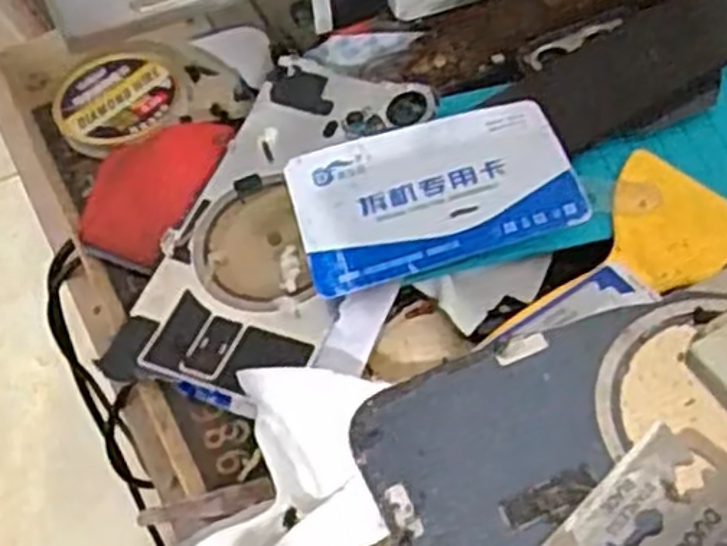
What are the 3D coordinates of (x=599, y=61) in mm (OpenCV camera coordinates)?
(82, -73, 324)

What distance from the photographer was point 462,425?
0.606 ft

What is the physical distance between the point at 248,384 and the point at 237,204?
0.07 m

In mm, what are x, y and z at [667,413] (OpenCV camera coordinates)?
(60, 28, 184)

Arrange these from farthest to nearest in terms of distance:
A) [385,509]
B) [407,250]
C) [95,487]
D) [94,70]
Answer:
[95,487]
[94,70]
[407,250]
[385,509]

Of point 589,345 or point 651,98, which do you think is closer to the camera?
point 589,345

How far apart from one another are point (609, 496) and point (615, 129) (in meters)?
0.16

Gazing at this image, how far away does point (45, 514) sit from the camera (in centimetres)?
136.8

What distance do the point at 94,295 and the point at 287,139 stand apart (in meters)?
0.35

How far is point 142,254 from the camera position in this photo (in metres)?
0.31

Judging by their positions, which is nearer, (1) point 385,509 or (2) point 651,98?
(1) point 385,509

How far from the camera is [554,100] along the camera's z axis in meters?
0.31

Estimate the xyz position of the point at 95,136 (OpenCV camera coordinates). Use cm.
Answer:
(-9.7, -4.9, 34.3)

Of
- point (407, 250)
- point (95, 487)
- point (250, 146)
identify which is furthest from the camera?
point (95, 487)

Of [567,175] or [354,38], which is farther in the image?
[354,38]

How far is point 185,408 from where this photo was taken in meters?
0.28

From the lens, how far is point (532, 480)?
6.96 inches

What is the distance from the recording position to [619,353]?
192mm

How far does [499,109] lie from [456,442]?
156 millimetres

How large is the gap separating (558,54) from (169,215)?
14.7 cm

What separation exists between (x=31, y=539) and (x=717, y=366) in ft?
4.53

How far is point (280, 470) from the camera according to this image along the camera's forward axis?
264 millimetres

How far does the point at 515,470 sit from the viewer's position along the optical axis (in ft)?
0.58
